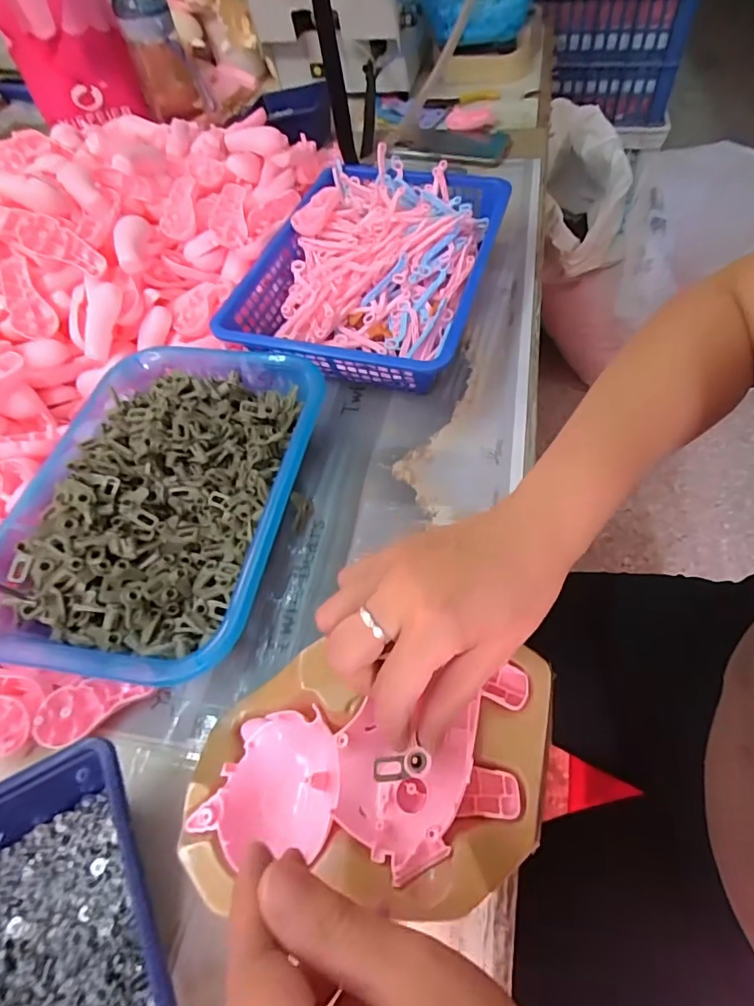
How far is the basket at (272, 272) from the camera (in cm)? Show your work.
Opposite edges: (234, 289), (452, 360)
Physical span: about 22.1 cm
Apparent span = sqrt((452 - 234)^2 + (360 - 289)^2) = 229 px
Focal length: about 510 px
Depth = focal length * physical span / apparent span = 510 * 22.1 / 229 = 49.2 cm
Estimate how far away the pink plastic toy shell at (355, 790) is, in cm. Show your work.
Opposite edges: (190, 834), (508, 773)
Physical span: about 16.7 cm
Apparent span = sqrt((508 - 190)^2 + (834 - 773)^2) = 324 px
Depth = focal length * physical span / apparent span = 510 * 16.7 / 324 = 26.3 cm
